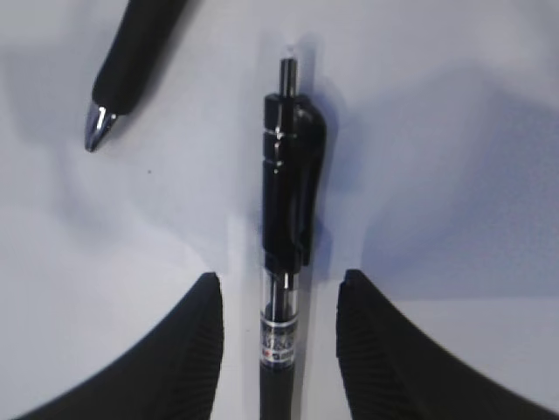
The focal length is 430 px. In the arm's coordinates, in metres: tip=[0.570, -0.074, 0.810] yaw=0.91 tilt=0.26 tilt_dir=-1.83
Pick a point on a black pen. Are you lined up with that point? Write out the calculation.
Black pen: pixel (284, 246)
Where the gripper would land: (278, 281)
Gap right in the image ≈ 0.001 m
Gap up in the image ≈ 0.012 m
Image right, in the arm's axes = (cos(yaw), sin(yaw)) = (cos(0.91), sin(0.91)) = (0.614, 0.790)
Image up, in the arm's axes = (-sin(yaw), cos(yaw)) = (-0.790, 0.614)
Move = gap right × image right + gap up × image up = 0.001 × (0.614, 0.790) + 0.012 × (-0.790, 0.614) = (-0.009, 0.008) m
Target = tip + move = (0.570, -0.074) + (-0.009, 0.008) = (0.561, -0.066) m
Length of the move = √((-0.009)² + 0.008²) = 0.012 m
Lined up (within 0.02 m)? 0.012 < 0.02, so yes
